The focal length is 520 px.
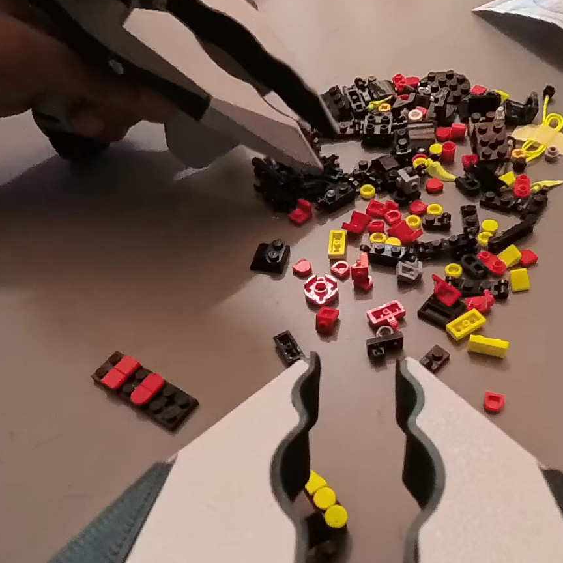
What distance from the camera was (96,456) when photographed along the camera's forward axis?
216 millimetres

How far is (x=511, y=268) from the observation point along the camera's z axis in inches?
9.69

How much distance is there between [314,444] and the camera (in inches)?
7.93

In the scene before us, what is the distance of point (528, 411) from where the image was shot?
0.636 ft

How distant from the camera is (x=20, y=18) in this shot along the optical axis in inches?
11.10

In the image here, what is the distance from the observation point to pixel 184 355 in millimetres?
244
